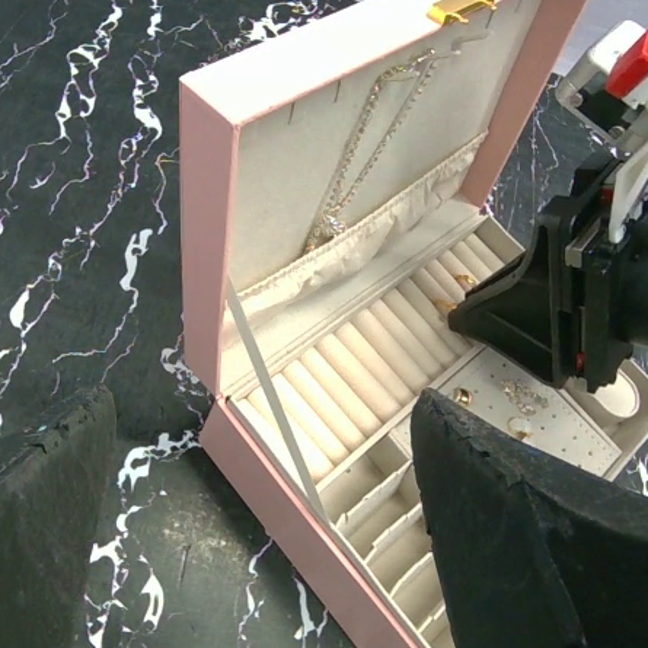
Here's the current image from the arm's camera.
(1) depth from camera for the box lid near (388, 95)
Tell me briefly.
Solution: The depth is 273 mm.
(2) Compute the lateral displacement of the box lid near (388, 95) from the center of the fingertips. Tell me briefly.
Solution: 53 mm right, approximately.
